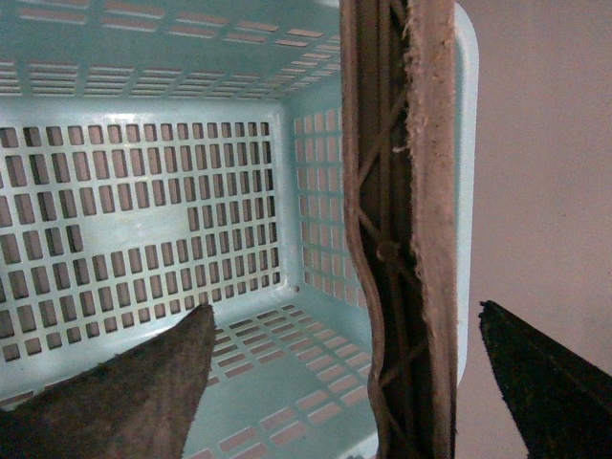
1. In this picture, how far from the camera is the surface at (x=133, y=281)?
A: 11.2 cm
B: 19.1 cm
C: 32.8 cm
D: 6.5 cm
C: 32.8 cm
2. In this picture, how far from the camera is the surface at (x=535, y=404)?
A: 3.7 cm
B: 17.4 cm
C: 1.7 cm
D: 8.1 cm
D: 8.1 cm
3. In this picture, how far from the camera is the surface at (x=68, y=153)?
A: 28.3 cm
B: 49.2 cm
C: 85.6 cm
A: 28.3 cm
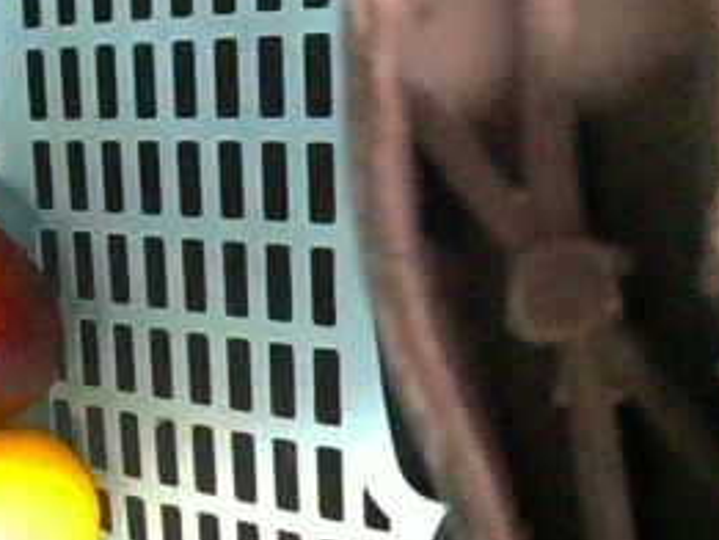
4. In this picture, how far from the camera is the surface at (x=92, y=343)?
A: 63.1 cm
B: 33.5 cm
C: 17.8 cm
B: 33.5 cm
5. In this picture, how far from the camera is the surface at (x=23, y=216)?
A: 10.2 cm
B: 33.9 cm
C: 18.6 cm
D: 61.8 cm
B: 33.9 cm
6. In this picture, how far from the camera is the surface at (x=318, y=307)?
A: 27.4 cm
B: 62.0 cm
C: 41.2 cm
D: 18.2 cm
A: 27.4 cm
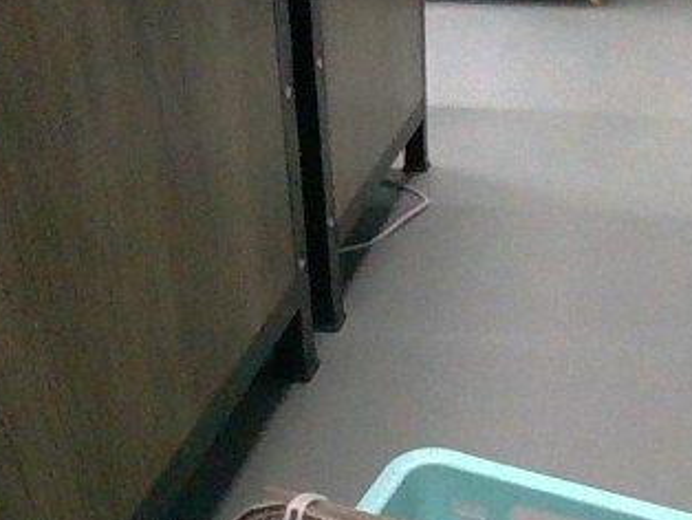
7. In this picture, how far from the camera is the surface at (x=29, y=435)?
A: 17.8 cm
B: 31.7 cm
C: 56.3 cm
D: 10.0 cm
C: 56.3 cm
8. In this picture, how far from the camera is the surface at (x=369, y=274)?
A: 129.3 cm
B: 255.3 cm
A: 129.3 cm
9. In this picture, how far from the camera is the surface at (x=177, y=34)?
A: 35.4 cm
B: 74.9 cm
C: 16.7 cm
B: 74.9 cm
